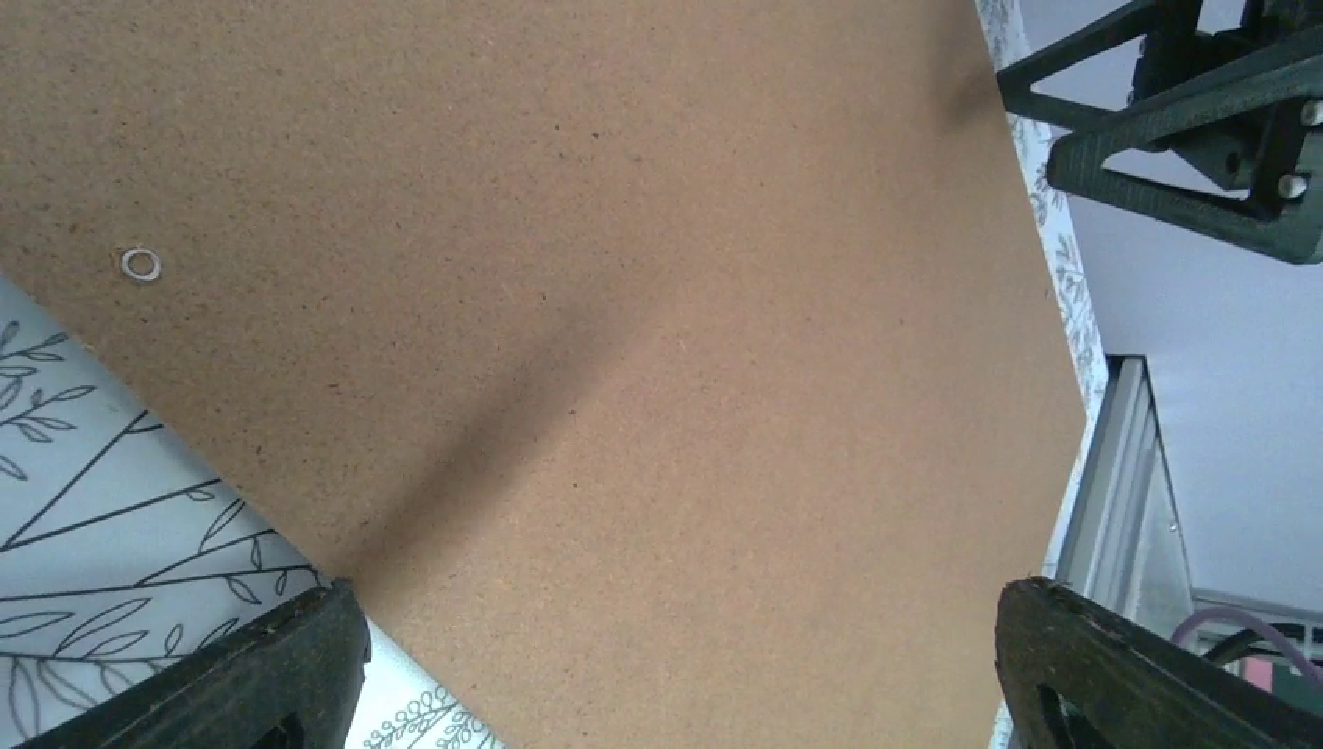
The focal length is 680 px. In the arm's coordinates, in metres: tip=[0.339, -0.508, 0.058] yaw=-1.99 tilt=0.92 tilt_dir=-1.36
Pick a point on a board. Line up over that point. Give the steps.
Board: at (624, 312)
Going straight down, the gripper lands at: (522, 572)
Offset right in the picture ~ 0.023 m
Offset up in the picture ~ 0.049 m
Picture right, in the arm's axes = (cos(yaw), sin(yaw)) = (cos(-1.99), sin(-1.99)) = (-0.407, -0.913)
Picture up, in the arm's axes = (-sin(yaw), cos(yaw)) = (0.913, -0.407)
Move = offset right * picture right + offset up * picture up = 0.023 * (-0.407, -0.913) + 0.049 * (0.913, -0.407) = (0.035, -0.041) m
New position = tip + move = (0.339, -0.508) + (0.035, -0.041) = (0.374, -0.549) m
Distance to move = sqrt(0.035**2 + (-0.041)**2) = 0.054 m
Lined up before moving (within 0.02 m)? 0.054 >= 0.02, so no
